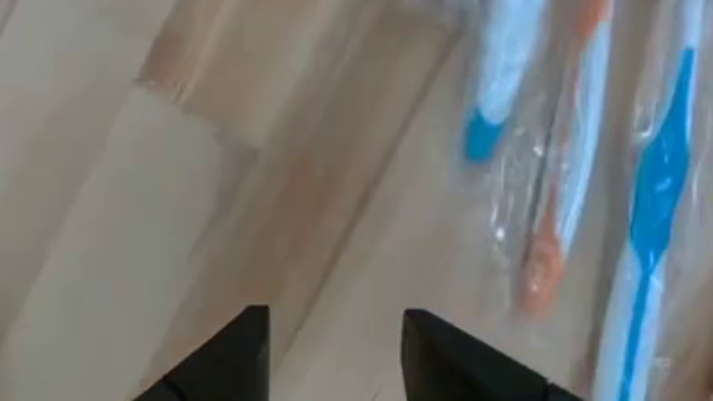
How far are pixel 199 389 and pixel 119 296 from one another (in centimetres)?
11.4

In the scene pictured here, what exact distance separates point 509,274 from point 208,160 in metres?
0.095

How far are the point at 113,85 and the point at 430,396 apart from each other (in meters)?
0.132

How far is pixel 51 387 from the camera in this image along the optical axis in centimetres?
16.7

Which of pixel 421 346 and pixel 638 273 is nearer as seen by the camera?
pixel 421 346

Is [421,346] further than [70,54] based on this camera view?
No

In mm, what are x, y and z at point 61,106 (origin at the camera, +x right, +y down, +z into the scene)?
(-89, -29, 167)

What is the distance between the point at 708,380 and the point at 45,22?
22.3 centimetres

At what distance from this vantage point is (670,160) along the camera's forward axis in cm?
17.4

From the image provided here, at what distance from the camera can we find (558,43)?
175 mm

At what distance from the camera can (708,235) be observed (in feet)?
0.587

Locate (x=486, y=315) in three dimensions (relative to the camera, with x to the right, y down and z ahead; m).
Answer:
(0.038, 0.034, 0.175)

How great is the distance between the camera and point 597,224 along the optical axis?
0.177 m

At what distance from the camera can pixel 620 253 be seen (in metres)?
0.177

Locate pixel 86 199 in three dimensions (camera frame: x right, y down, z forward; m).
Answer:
(-0.082, 0.000, 0.168)

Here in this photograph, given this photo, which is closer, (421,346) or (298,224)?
(421,346)

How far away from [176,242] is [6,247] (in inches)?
2.11

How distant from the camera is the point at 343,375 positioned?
0.567 feet

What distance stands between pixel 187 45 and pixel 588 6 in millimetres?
115

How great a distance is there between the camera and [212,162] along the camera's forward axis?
0.170 meters

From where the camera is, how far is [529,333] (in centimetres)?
17.6
